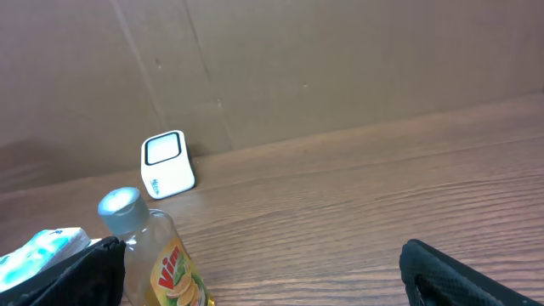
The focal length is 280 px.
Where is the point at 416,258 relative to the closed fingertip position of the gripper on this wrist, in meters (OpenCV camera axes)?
(0.046, -0.001, -0.009)

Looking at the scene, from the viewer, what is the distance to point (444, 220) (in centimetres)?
32.1

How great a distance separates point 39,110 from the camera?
2.155 ft

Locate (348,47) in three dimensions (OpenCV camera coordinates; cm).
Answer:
(15.4, -20.6, 54.0)

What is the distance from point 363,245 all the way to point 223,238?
0.185 meters

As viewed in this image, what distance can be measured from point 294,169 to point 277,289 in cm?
24.6

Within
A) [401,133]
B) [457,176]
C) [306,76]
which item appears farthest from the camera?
[306,76]

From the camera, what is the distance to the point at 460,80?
0.551 meters

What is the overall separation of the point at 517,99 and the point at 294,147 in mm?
457

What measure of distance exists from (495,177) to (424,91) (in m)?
0.258

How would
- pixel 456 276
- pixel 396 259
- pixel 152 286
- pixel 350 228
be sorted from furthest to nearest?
pixel 350 228 → pixel 396 259 → pixel 152 286 → pixel 456 276

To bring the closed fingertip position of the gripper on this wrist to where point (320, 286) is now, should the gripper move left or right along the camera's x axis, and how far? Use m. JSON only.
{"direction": "right", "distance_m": 0.052}

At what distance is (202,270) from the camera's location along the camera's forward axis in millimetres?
341

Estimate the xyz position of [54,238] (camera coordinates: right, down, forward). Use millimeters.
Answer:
(-217, 87, 275)

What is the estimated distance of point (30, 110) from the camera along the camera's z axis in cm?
65.8

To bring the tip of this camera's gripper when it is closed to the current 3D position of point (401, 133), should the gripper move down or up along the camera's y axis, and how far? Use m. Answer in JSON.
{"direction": "up", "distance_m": 0.070}

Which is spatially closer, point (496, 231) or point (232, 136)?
point (496, 231)

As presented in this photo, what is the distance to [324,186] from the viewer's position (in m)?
0.439

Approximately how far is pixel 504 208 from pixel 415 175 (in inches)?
4.42

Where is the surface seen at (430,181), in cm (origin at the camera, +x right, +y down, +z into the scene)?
(22.9, 4.2, 38.9)

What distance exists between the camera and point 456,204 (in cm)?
34.0

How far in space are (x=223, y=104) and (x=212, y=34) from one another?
0.144m

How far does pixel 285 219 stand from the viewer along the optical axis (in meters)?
0.391

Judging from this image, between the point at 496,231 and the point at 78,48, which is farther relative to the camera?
the point at 78,48

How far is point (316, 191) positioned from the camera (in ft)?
1.418

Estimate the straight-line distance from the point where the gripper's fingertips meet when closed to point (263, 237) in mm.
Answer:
284

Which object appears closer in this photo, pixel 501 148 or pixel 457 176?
pixel 457 176
